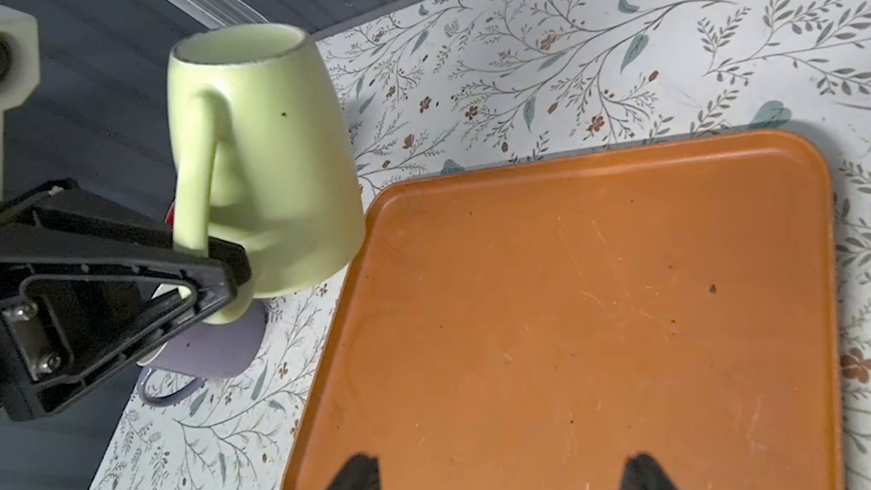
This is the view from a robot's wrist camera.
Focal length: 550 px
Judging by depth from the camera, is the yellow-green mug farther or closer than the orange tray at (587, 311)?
Closer.

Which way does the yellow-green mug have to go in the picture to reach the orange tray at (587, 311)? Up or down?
Down.

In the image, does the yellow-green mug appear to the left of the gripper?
Yep.

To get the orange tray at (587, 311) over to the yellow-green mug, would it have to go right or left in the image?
Left.

